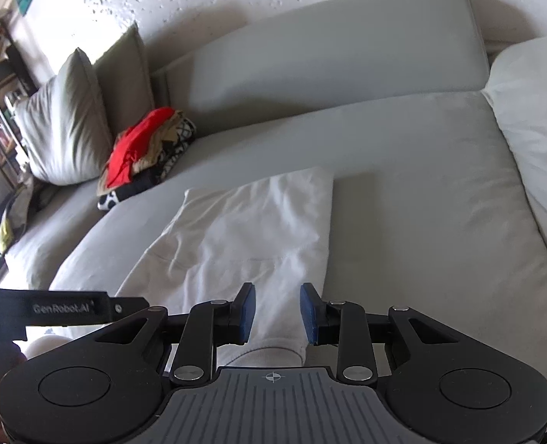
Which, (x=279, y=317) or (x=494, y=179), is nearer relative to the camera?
(x=279, y=317)

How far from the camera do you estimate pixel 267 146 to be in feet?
1.720

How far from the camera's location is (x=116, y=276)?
1.135 ft

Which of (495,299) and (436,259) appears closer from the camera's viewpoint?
(495,299)

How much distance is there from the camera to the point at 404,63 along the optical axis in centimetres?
47.3

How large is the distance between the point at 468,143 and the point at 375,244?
0.233m

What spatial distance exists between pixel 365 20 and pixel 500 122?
1.141 feet

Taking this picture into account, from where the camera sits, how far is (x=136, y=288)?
277 millimetres

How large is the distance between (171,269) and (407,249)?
239mm

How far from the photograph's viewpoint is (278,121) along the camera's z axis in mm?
608

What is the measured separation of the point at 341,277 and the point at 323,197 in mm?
105

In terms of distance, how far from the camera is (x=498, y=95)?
0.347 m

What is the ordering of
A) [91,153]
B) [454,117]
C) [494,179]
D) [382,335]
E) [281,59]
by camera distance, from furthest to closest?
[91,153], [281,59], [454,117], [494,179], [382,335]

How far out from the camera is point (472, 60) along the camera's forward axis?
39.6 cm

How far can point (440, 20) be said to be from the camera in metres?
0.394

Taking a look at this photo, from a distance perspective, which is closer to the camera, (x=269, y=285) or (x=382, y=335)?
(x=382, y=335)

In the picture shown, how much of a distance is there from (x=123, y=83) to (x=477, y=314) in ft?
3.285

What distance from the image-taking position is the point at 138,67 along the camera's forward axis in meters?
0.739

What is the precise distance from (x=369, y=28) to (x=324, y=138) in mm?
293

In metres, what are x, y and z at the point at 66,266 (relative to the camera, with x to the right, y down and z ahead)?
(-0.412, 0.087, 0.452)

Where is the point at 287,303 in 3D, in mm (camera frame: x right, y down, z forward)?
(10, 54, 183)

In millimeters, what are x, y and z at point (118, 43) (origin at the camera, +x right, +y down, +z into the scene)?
(-514, -593, 705)

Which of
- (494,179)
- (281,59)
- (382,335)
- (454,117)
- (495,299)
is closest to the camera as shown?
(382,335)
